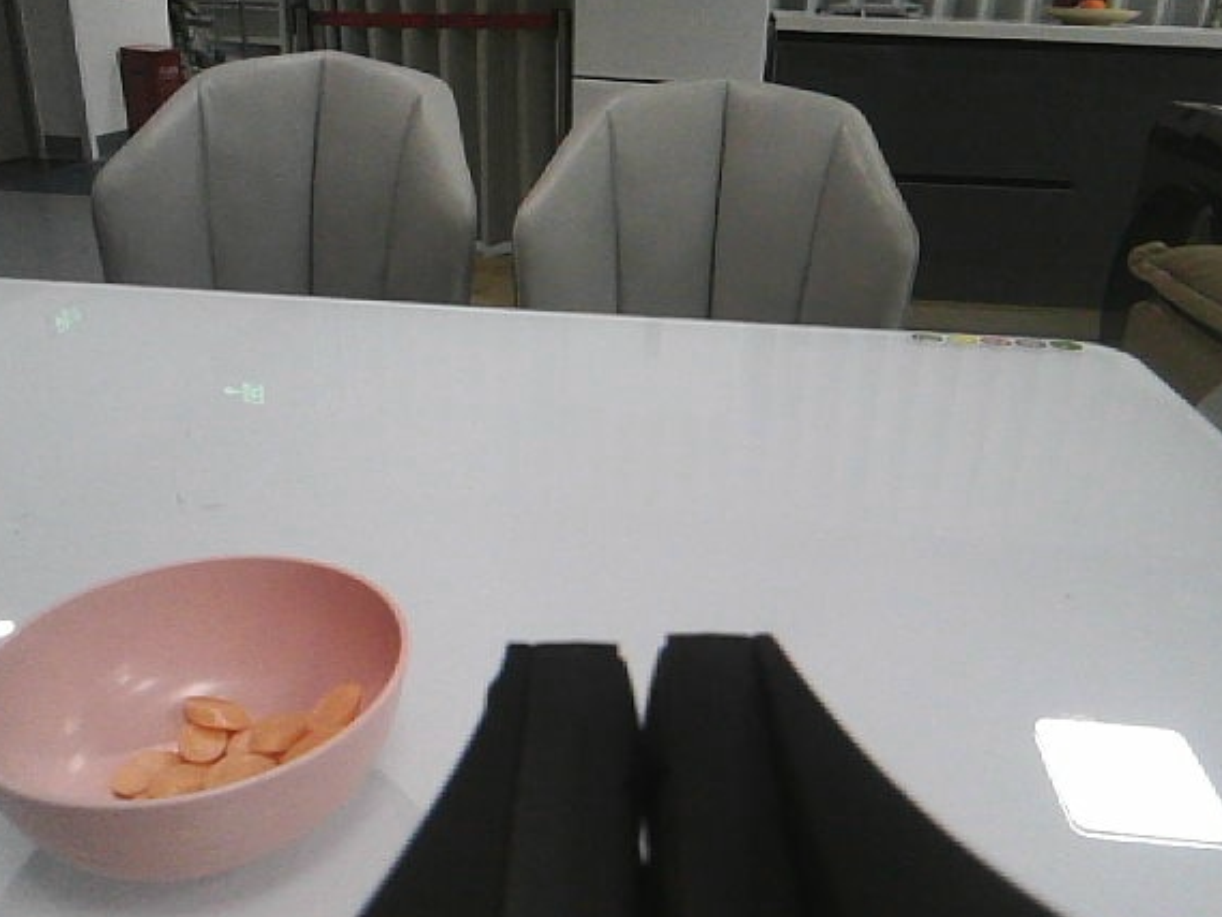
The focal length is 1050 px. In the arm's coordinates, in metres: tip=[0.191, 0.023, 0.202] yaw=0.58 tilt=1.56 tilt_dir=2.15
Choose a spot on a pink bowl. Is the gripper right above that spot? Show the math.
Pink bowl: at (86, 690)
Going straight down, the gripper lands: below the image
Error right in the image: about -0.184 m
Error up in the image: about 0.202 m
Image right, in the arm's axes = (cos(yaw), sin(yaw)) = (cos(0.58), sin(0.58)) = (0.836, 0.548)
Image up, in the arm's axes = (-sin(yaw), cos(yaw)) = (-0.548, 0.836)
Move = error right * image right + error up * image up = -0.184 * (0.836, 0.548) + 0.202 * (-0.548, 0.836) = (-0.265, 0.068) m
Goal = tip + move = (0.191, 0.023) + (-0.265, 0.068) = (-0.074, 0.091) m
Distance to move = sqrt((-0.265)^2 + 0.068^2) = 0.274 m
Lined up (within 0.02 m)? 0.274 >= 0.02, so no
